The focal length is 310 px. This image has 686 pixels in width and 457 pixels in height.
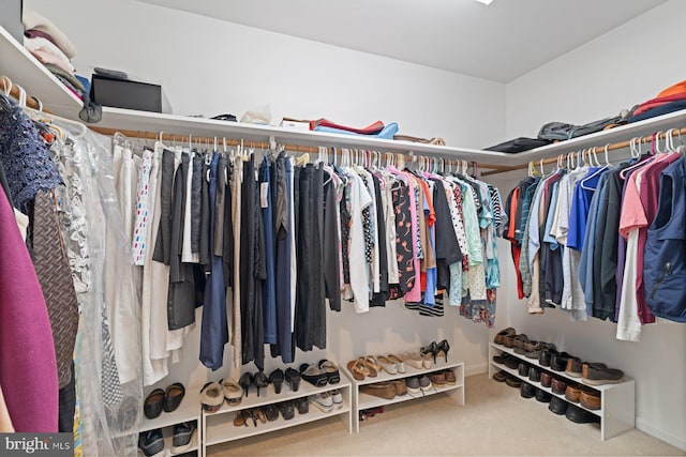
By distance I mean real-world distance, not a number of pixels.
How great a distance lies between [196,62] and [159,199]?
1.03 m

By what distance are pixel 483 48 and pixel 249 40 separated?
1.65 metres

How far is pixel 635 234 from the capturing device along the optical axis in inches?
54.2

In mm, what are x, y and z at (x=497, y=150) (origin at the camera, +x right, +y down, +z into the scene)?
(1111, -561, 2197)

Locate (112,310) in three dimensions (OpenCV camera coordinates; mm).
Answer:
(-826, 295, 1095)

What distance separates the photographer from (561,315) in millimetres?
2326

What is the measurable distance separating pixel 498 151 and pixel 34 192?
2.40m

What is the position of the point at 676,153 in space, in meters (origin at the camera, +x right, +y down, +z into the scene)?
(1.49, -0.33, 1.36)

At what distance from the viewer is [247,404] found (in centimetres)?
171

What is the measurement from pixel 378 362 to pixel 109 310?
169cm

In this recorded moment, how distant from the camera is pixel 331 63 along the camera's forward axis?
218 cm

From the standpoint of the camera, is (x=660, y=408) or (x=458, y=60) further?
(x=458, y=60)

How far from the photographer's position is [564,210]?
5.42ft

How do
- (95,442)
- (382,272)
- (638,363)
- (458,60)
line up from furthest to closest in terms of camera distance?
(458,60), (638,363), (382,272), (95,442)

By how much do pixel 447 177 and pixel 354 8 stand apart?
115 centimetres

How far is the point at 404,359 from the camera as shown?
90.0 inches

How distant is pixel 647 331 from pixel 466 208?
52.4 inches

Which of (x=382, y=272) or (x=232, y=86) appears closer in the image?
(x=382, y=272)

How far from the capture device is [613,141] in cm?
182

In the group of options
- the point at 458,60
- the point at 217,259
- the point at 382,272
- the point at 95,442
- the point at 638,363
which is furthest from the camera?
the point at 458,60

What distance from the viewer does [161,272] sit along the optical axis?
1.34 m

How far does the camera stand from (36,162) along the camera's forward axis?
2.05 feet

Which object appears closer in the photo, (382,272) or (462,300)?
(382,272)
